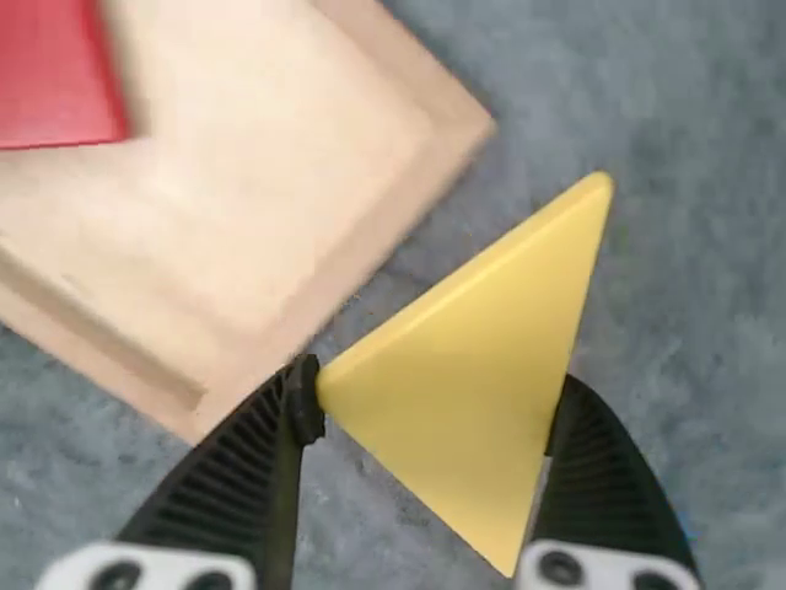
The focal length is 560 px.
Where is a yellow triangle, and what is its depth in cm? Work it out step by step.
Pixel: (448, 390)
Edges: (378, 328), (564, 376)
Apparent span = √((564 − 378)² + (376 − 328)²) = 192 px
Actual span ≈ 4.1 cm
Depth = focal length × actual span ÷ apparent span = 560 × 4.1 ÷ 192 = 12.0 cm
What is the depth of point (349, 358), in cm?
12.3
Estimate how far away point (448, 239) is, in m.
0.164
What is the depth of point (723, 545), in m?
0.200
